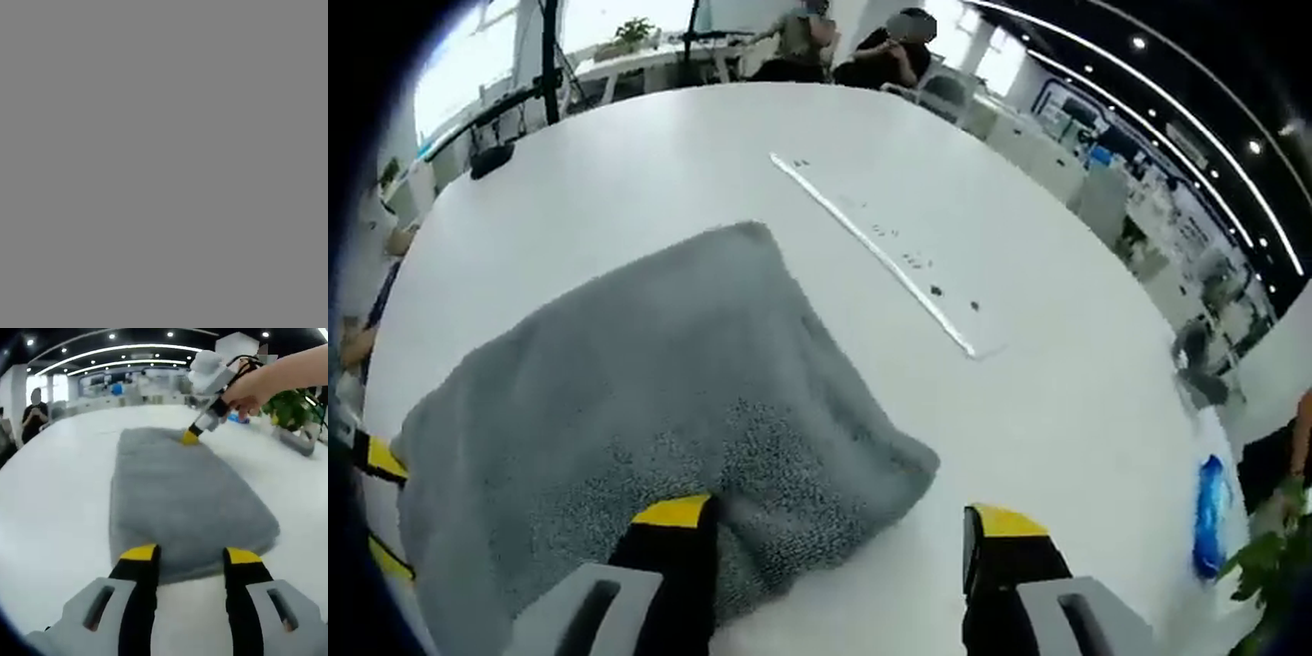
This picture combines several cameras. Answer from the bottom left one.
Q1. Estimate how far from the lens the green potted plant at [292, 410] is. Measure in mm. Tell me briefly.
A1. 313 mm, roughly.

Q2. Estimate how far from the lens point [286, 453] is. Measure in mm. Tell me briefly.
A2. 344 mm, roughly.

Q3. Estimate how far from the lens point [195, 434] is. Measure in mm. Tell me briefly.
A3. 277 mm, roughly.

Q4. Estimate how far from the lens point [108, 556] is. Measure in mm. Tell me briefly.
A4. 127 mm, roughly.

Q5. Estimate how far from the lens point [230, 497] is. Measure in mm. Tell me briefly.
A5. 162 mm, roughly.

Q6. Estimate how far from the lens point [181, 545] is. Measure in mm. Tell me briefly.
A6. 122 mm, roughly.

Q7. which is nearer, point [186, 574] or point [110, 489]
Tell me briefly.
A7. Point [186, 574] is the nearer one.

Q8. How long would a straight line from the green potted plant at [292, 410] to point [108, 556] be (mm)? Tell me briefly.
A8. Best guess: 665 mm.

